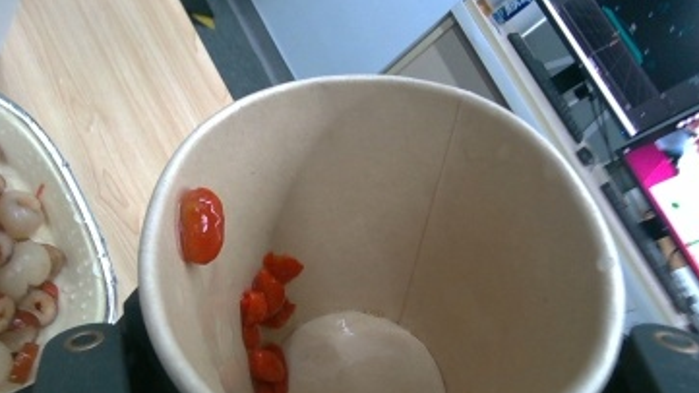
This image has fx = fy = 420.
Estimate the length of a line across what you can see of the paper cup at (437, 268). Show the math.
Real size: about 8.0 cm
Endpoints: (140, 268), (620, 268)
Size in the image = 620 - 140 = 480 px
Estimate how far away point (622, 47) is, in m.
1.390
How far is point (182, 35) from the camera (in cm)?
48.9
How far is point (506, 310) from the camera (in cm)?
10.0
